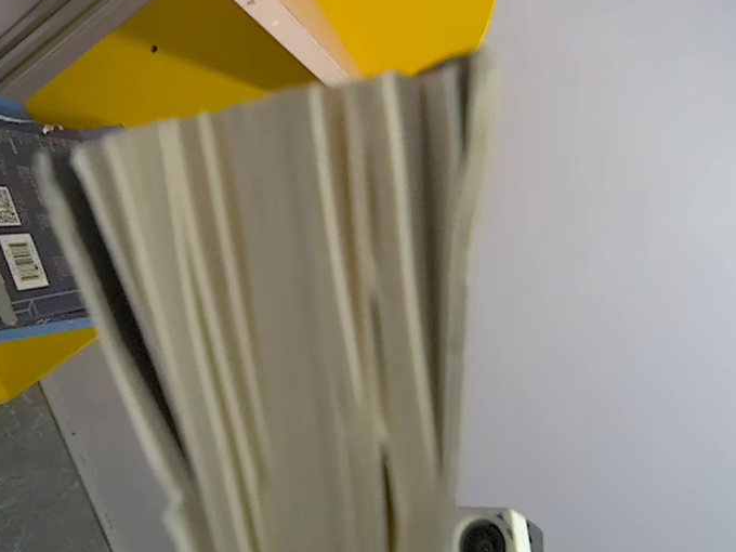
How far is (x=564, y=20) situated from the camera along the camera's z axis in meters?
0.67

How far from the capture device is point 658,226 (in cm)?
65.6

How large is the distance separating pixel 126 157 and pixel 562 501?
0.67 meters

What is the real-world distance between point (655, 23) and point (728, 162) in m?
0.13

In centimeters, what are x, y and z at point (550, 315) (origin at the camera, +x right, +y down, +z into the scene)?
(16.1, 3.0, 67.4)

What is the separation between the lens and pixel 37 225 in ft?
1.50

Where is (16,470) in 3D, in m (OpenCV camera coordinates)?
(-0.293, 0.149, 0.603)

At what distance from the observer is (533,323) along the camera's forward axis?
2.219 feet

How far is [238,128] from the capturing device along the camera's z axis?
0.207ft

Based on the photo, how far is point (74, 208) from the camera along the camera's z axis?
63 millimetres

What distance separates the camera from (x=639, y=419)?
2.164 feet

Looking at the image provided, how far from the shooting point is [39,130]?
1.642ft

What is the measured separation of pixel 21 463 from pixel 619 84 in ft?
1.99

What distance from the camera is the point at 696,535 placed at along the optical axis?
651 millimetres

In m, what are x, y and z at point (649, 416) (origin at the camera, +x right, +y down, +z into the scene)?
(0.239, 0.109, 0.658)

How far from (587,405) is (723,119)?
0.26 meters
